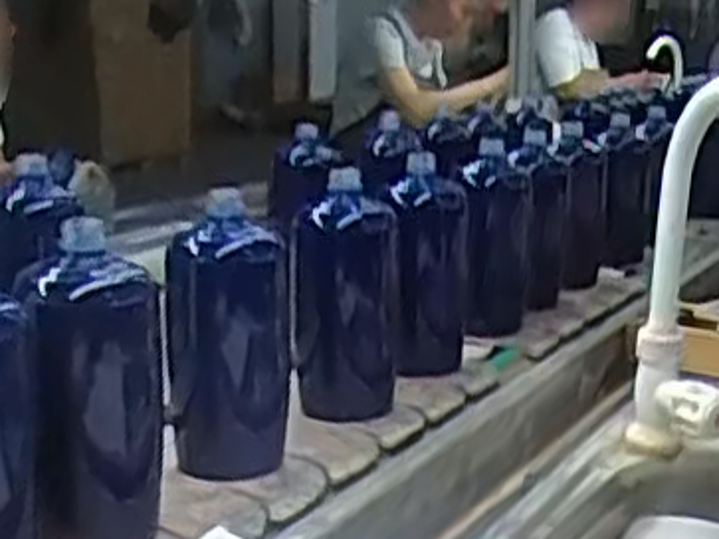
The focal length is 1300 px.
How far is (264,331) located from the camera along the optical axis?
3.209ft

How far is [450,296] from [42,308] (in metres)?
0.567

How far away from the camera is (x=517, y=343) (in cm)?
129.9

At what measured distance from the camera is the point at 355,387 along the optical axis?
1.038m

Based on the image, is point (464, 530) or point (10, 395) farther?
point (464, 530)

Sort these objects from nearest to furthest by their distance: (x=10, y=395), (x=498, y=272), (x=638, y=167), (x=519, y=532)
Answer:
(x=10, y=395) < (x=519, y=532) < (x=498, y=272) < (x=638, y=167)

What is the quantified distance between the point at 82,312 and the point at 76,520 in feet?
0.398

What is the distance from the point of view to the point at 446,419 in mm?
988

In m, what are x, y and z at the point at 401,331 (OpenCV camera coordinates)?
(0.037, 0.055, 1.141)

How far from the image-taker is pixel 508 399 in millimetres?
1082

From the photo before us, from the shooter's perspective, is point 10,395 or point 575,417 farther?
point 575,417

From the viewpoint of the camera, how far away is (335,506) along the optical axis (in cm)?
80.9

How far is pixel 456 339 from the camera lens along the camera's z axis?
1236 millimetres

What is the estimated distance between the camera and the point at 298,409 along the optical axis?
3.271 feet

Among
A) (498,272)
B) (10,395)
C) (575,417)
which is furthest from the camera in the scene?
(498,272)

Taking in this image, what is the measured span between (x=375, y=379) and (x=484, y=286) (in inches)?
11.15

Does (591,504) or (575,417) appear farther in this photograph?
(575,417)

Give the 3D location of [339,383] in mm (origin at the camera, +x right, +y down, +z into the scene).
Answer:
(-16, 90, 1030)

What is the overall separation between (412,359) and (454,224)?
137 mm

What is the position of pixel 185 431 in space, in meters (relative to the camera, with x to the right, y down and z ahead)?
(-0.121, 0.112, 0.909)

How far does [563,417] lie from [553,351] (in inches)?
5.20

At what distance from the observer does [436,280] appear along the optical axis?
1224 millimetres

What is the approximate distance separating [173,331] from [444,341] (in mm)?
393
